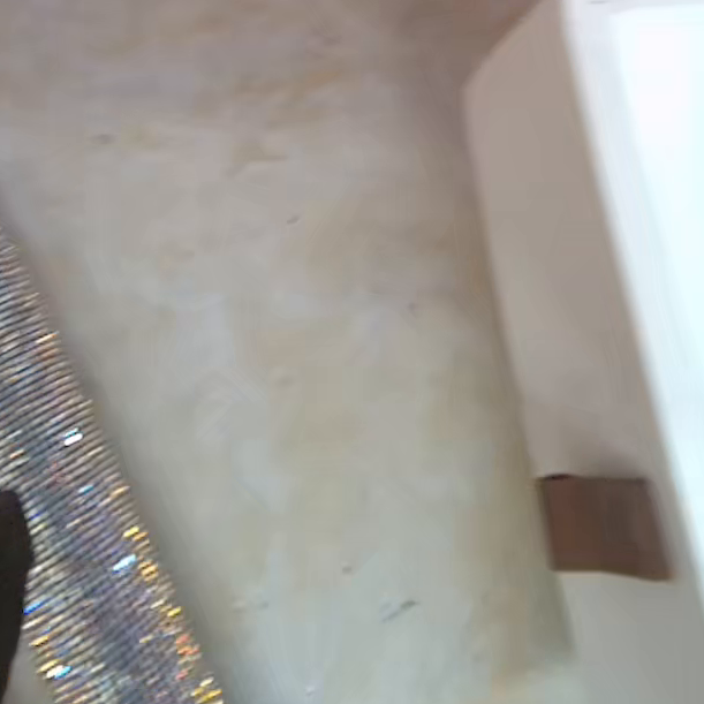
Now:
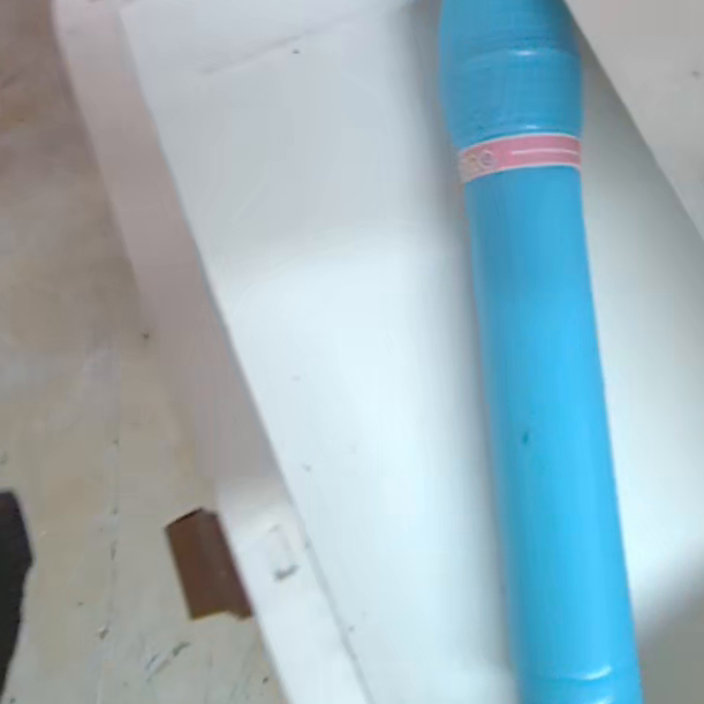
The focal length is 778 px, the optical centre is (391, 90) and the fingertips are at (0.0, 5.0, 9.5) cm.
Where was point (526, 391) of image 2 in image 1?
out of view
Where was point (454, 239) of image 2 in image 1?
out of view
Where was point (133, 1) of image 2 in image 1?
[619, 12]
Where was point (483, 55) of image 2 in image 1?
out of view
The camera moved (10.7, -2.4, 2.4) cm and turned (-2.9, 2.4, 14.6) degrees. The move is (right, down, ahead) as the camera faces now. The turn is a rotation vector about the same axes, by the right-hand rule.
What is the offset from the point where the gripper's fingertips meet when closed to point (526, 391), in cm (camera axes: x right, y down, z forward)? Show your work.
In image 1: out of view, so can't triangulate
Depth: about 20.5 cm
Right of the camera: about 3.6 cm
Down from the camera: about 7.4 cm
From the fingertips = (right, down, depth) - fingertips = (3.6, 7.4, 20.5) - (0.0, 5.0, 9.5) = (3.6, 2.4, 11.0) cm
Between the fingers? no
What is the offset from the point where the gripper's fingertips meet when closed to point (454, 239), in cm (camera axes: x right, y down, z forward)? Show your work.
In image 1: out of view, so can't triangulate
Depth: about 24.3 cm
Right of the camera: about 2.0 cm
Down from the camera: about 4.3 cm
From the fingertips = (right, down, depth) - fingertips = (2.0, 4.3, 24.3) - (0.0, 5.0, 9.5) = (2.0, -0.7, 14.8) cm
Between the fingers? no
